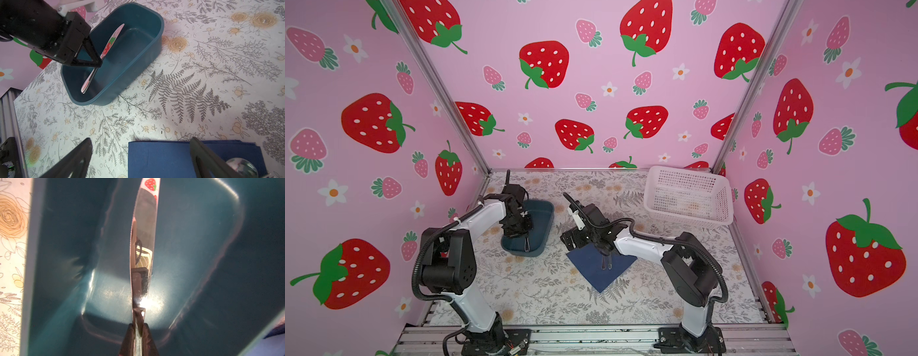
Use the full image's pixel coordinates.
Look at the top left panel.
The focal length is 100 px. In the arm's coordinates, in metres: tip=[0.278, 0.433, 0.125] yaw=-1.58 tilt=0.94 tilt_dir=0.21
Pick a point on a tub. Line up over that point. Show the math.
Tub: at (154, 51)
Going straight down, the gripper lands at: (155, 140)
Offset right in the image ~ 0.014 m
Offset up in the image ~ 0.160 m
Image right, in the arm's axes = (cos(yaw), sin(yaw)) = (cos(-1.58), sin(-1.58)) = (-0.009, -1.000)
Image up, in the arm's axes = (-sin(yaw), cos(yaw)) = (1.000, -0.009)
Move = offset right * image right + offset up * image up = 0.014 * (-0.009, -1.000) + 0.160 * (1.000, -0.009) = (0.160, -0.015) m
Target = tip + move = (0.278, 0.433) + (0.160, -0.015) = (0.438, 0.418) m
Length of the move = sqrt(0.160**2 + (-0.015)**2) = 0.161 m
Lined up already (within 0.02 m)? 0.161 >= 0.02, so no
